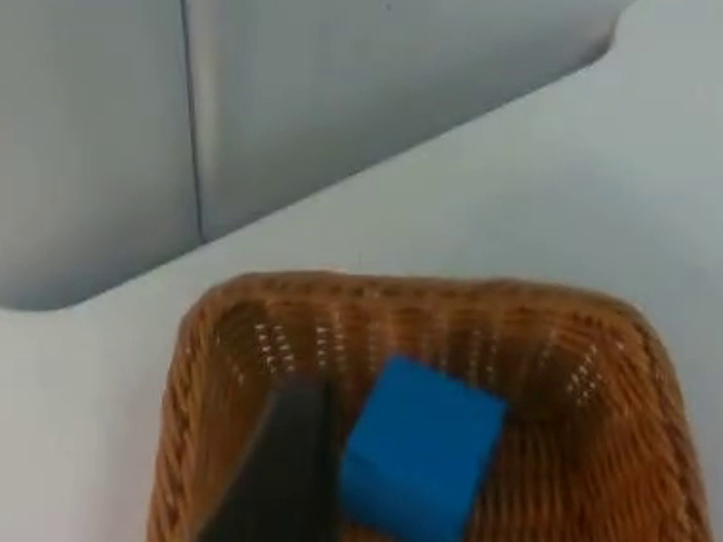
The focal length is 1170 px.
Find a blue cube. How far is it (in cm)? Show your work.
Position in the image: (422, 455)
Endpoints: (387, 534), (451, 377)
Size in the image = √((451 − 387)² + (534 − 377)²) = 170 px
True size ≈ 6.6 cm
Distance from the camera = focal length × true size ÷ size in the image = 1170 × 6.6 ÷ 170 = 45.4 cm
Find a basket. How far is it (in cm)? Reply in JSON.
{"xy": [441, 296], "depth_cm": 48.0}
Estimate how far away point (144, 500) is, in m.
0.484
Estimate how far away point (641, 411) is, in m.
0.453
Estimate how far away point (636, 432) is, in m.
0.453
